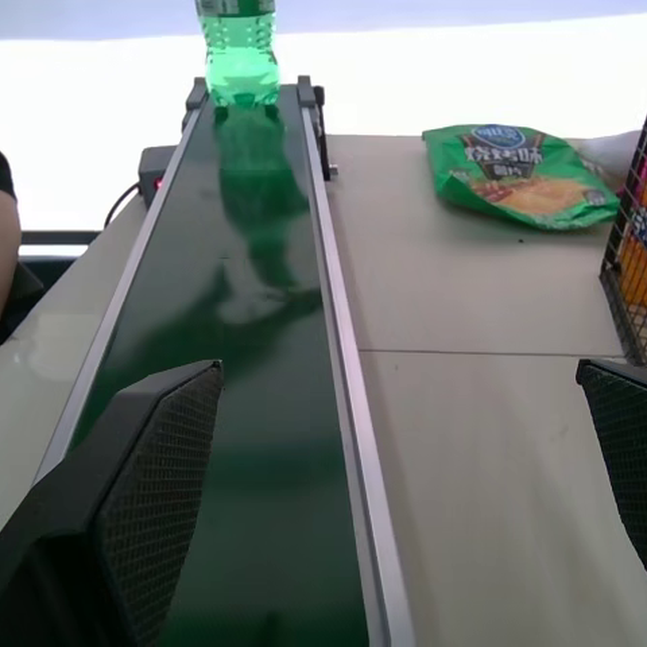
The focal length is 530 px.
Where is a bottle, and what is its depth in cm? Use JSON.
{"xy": [243, 77], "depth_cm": 44.5}
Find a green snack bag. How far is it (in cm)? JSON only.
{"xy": [519, 174], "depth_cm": 45.5}
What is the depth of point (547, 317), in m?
0.32
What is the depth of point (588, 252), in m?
0.38
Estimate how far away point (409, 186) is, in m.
0.47
